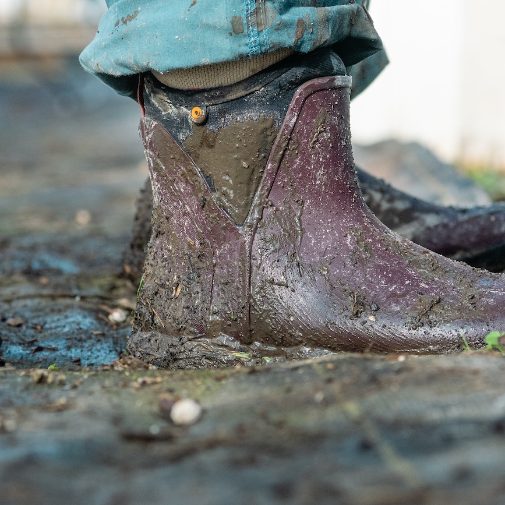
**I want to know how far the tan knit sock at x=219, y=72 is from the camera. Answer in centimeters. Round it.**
69 centimeters

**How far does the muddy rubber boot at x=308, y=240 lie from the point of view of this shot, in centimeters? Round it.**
69 centimeters

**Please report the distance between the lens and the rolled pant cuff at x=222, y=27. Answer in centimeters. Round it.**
66 centimeters

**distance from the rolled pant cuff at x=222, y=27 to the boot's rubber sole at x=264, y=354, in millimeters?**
187 millimeters

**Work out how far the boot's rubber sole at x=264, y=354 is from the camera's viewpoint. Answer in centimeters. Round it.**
69 centimeters

